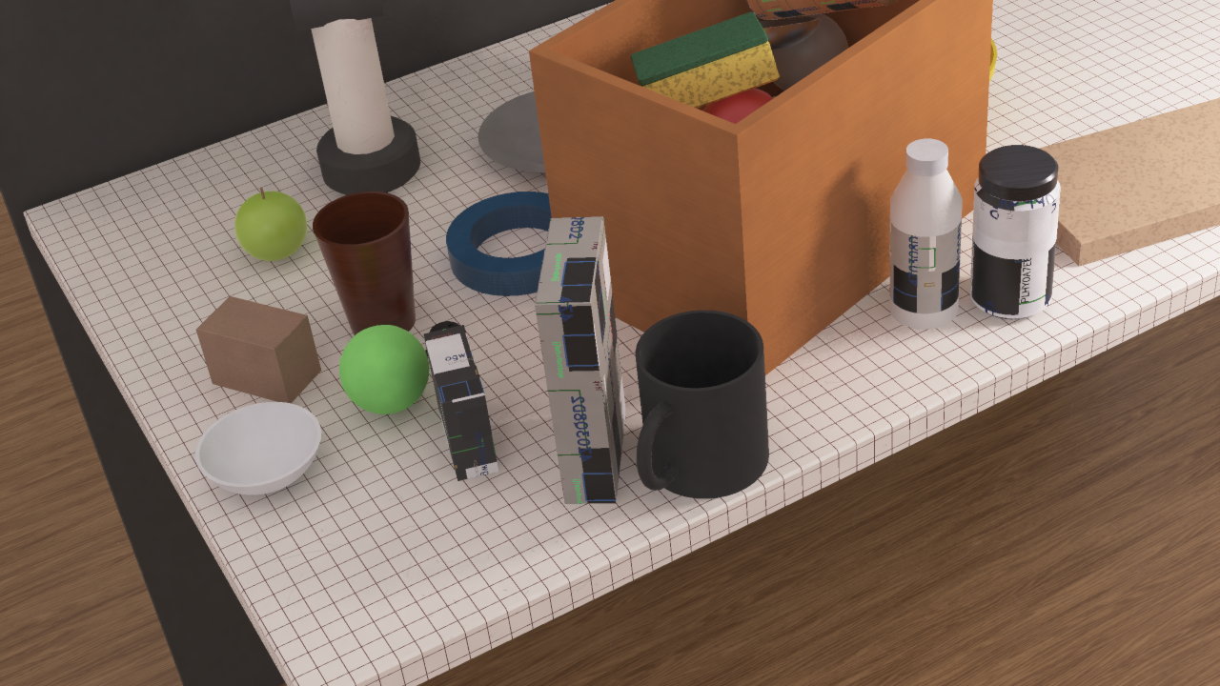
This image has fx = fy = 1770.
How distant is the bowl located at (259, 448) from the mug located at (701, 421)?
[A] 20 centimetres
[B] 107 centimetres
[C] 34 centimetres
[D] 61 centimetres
C
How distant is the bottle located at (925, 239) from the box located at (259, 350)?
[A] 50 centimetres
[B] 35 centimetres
A
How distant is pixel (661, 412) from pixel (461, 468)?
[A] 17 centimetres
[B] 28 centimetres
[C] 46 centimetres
A
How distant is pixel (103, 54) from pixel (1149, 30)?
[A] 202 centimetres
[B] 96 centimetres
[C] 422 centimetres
B
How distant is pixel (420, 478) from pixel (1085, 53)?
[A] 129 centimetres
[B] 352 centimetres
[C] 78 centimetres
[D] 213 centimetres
C
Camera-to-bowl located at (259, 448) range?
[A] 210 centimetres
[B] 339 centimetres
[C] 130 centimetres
C
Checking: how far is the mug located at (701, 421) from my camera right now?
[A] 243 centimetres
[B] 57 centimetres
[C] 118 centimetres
C
